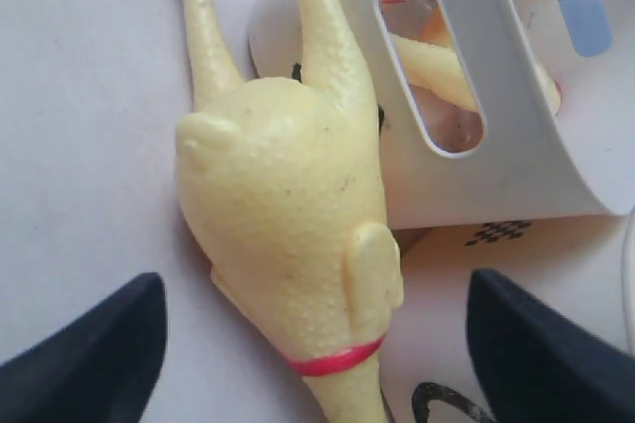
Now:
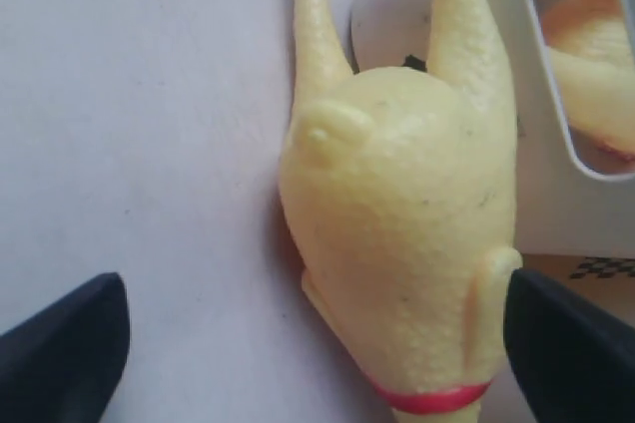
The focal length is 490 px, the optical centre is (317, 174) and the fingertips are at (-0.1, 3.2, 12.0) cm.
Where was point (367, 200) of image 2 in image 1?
[239, 195]
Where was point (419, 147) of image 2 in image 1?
[279, 146]
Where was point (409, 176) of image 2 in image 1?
[272, 171]
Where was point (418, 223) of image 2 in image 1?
[286, 210]
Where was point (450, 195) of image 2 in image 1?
[310, 183]
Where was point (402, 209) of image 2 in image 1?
[270, 199]
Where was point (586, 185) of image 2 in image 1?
[442, 163]
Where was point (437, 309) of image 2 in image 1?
[318, 282]
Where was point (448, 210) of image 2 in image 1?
[311, 196]
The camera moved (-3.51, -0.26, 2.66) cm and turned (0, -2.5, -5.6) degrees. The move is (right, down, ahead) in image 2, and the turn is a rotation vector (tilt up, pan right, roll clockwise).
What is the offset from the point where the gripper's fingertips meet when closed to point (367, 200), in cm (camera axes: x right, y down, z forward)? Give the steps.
Same point in image 1: (239, 195)
Lens distortion: small
Corrected for the turn = (239, 195) rotated by (0, 2.5, 5.6) degrees = (259, 188)
Disparity in x = 259 − 367 = -108 px
Pixels from centre = 259 − 317 = -58 px
Depth = (focal length × move right − pixels from centre × move ahead) ÷ disparity = (490 × (-3.51) − (-58) × 2.66) ÷ (-108) = (-1719.9 − (-154.28)) ÷ (-108) = -1565.62 ÷ (-108) = 14.5 cm
Right of the camera = (x − centre x) × depth ÷ focal length = (367 − 317) × 14.5 ÷ 490 = 1.5 cm
Down from the camera = (y − centre y) × depth ÷ focal length = (200 − 174) × 14.5 ÷ 490 = 0.8 cm
From the fingertips = (right, down, depth) − fingertips = (1.5, 0.8, 14.5) − (-0.1, 3.2, 12.0) = (1.6, -2.4, 2.5) cm
Between the fingers? no
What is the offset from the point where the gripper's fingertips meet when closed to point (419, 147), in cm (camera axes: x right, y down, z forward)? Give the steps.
Same point in image 1: (279, 146)
Lens distortion: small
Corrected for the turn = (279, 146) rotated by (0, 2.5, 5.6) degrees = (303, 144)
Disparity in x = 303 − 419 = -116 px
Pixels from centre = 303 − 317 = -14 px
Depth = (focal length × move right − pixels from centre × move ahead) ÷ disparity = (490 × (-3.51) − (-14) × 2.66) ÷ (-116) = (-1719.9 − (-37.24)) ÷ (-116) = -1682.66 ÷ (-116) = 14.5 cm
Right of the camera = (x − centre x) × depth ÷ focal length = (419 − 317) × 14.5 ÷ 490 = 3.0 cm
Down from the camera = (y − centre y) × depth ÷ focal length = (147 − 174) × 14.5 ÷ 490 = -0.8 cm
From the fingertips = (right, down, depth) − fingertips = (3.0, -0.8, 14.5) − (-0.1, 3.2, 12.0) = (3.1, -4.0, 2.5) cm
Between the fingers? no
